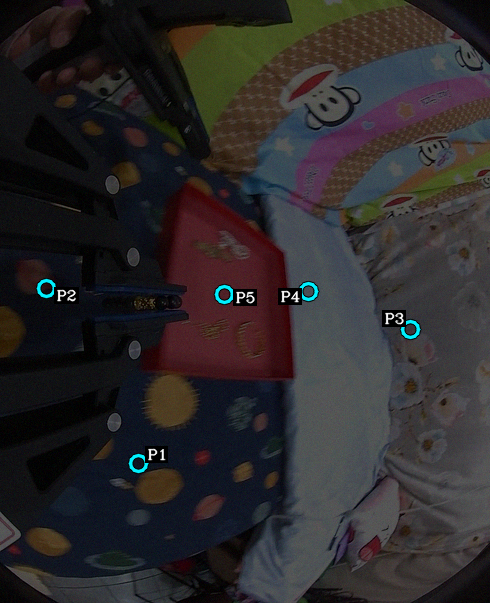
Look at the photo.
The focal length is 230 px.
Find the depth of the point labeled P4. roughly 50.6 centimeters
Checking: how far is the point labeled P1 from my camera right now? roughly 18.6 centimeters
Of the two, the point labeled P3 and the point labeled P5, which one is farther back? the point labeled P3
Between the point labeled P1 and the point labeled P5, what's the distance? roughly 25.9 centimeters
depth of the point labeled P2 roughly 16.7 centimeters
